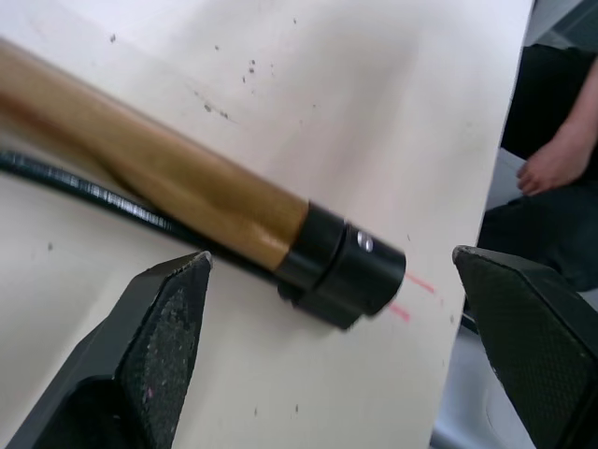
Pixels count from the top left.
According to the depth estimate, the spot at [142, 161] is 4.6in from the camera.
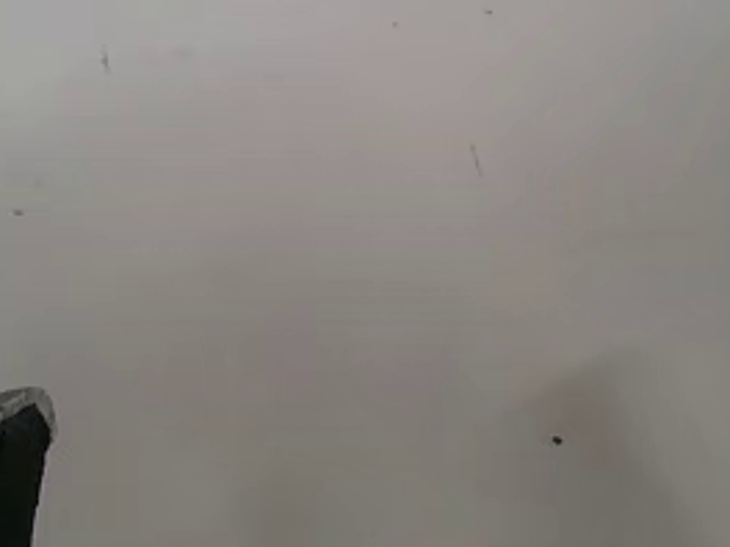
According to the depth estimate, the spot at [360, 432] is 5.0in from the camera.
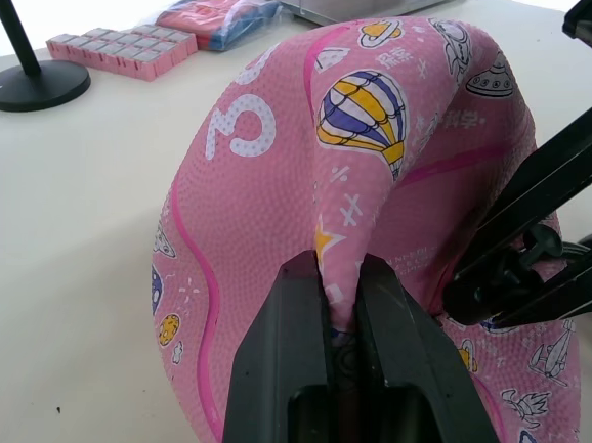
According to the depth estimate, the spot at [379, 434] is 2.4in from the camera.
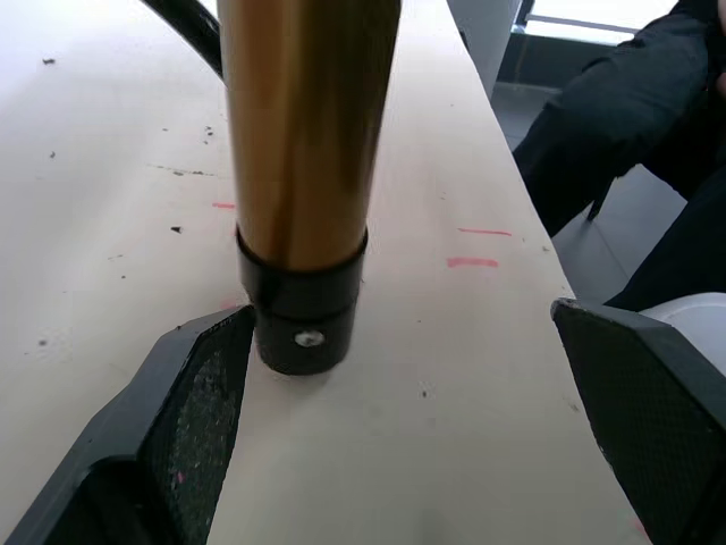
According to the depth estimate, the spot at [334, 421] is 4.4in from the camera.
